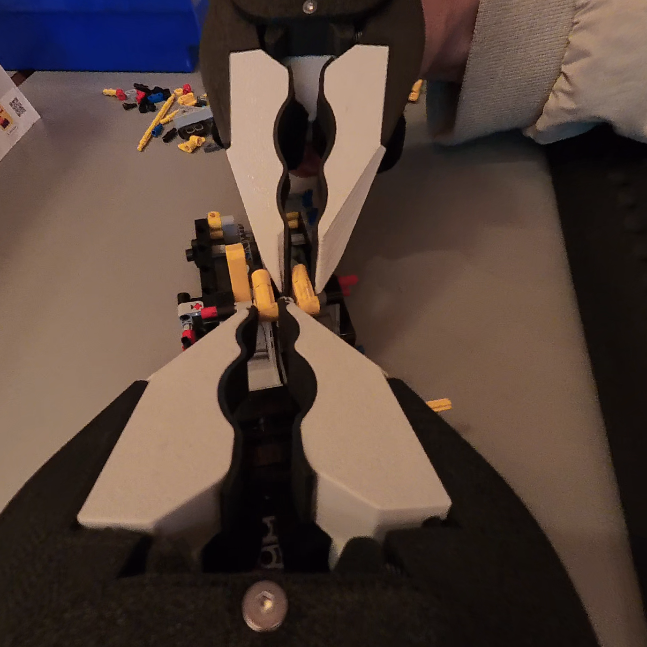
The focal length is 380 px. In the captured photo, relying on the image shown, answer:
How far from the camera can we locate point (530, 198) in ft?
0.96

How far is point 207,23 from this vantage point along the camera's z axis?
16.1 cm

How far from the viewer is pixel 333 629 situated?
0.150ft

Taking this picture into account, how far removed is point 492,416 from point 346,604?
16.8cm

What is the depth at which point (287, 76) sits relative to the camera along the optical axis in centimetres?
15.9

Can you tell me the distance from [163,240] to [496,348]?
0.721 feet

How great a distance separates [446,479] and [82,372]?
199 millimetres

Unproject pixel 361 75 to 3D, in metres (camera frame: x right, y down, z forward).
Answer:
(0.013, -0.098, 0.160)

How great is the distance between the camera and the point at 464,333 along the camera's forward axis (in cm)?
22.5

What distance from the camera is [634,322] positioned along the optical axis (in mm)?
213

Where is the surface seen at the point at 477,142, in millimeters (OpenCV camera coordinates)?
(117, -142, 329)

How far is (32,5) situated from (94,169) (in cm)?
19.2

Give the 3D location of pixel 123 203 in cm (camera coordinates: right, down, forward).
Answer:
(-15.4, -9.0, 27.3)

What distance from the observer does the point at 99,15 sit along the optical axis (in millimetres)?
342

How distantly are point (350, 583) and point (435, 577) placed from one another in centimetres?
1.4

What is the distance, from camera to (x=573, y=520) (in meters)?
0.17

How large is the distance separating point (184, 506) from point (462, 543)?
0.05 m

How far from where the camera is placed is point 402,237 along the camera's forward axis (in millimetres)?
266
